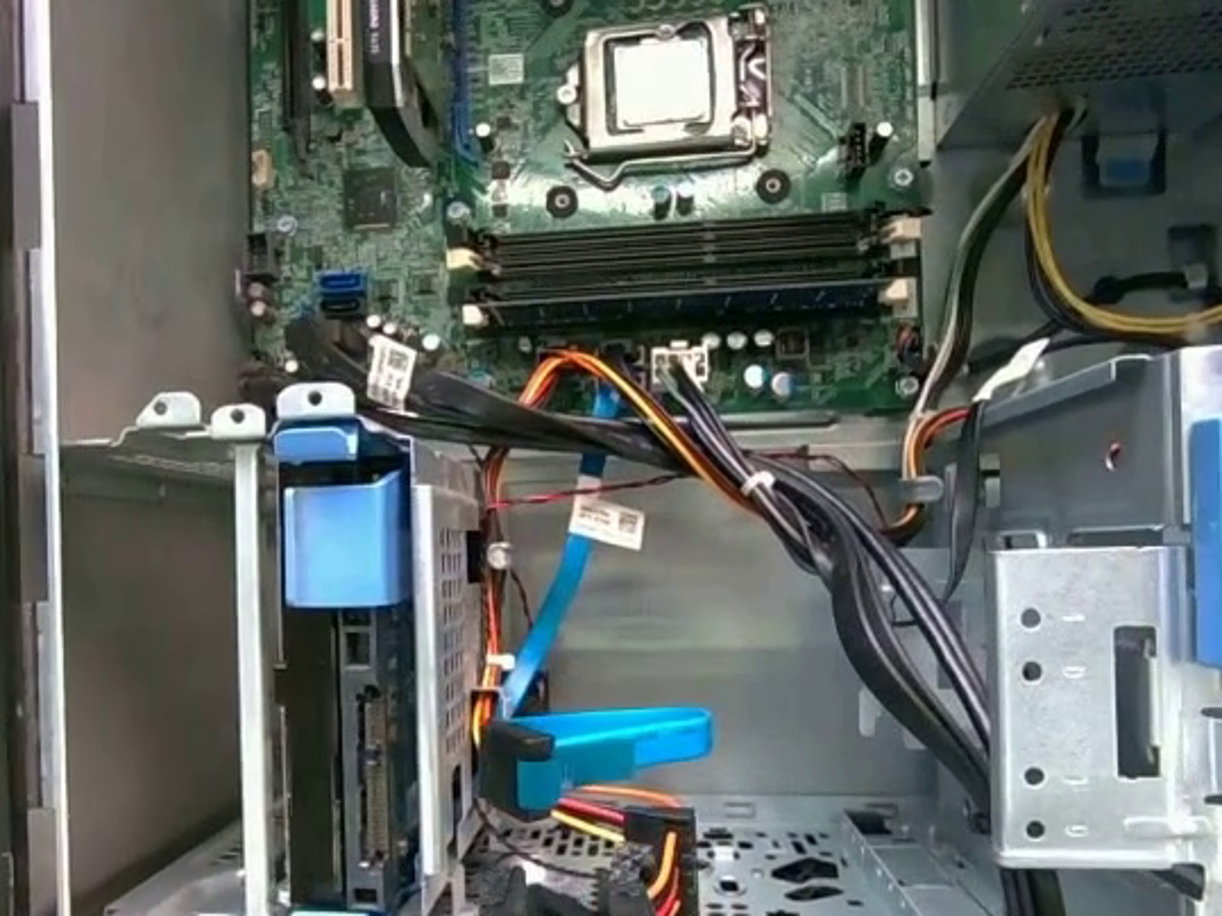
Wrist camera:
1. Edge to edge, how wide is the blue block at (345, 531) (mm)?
27 mm.
